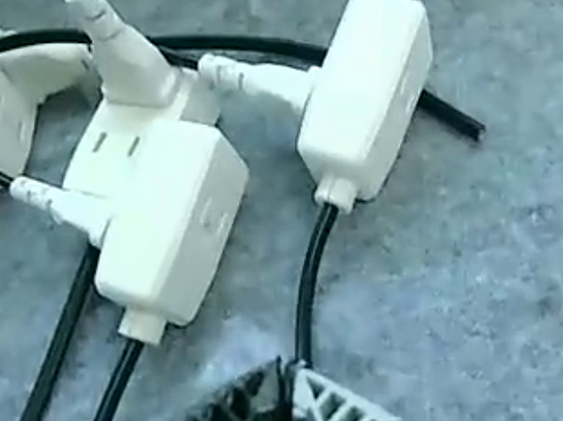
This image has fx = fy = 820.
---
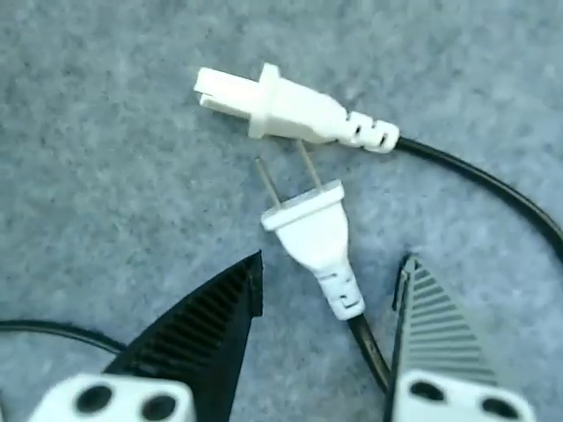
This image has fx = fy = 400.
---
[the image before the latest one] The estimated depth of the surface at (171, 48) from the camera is 10.8 inches.
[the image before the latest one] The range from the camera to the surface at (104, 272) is 7.8 inches.
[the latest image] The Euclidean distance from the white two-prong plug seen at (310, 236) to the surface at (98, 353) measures 3.0 inches.
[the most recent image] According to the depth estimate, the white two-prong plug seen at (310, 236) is 4.3 inches from the camera.
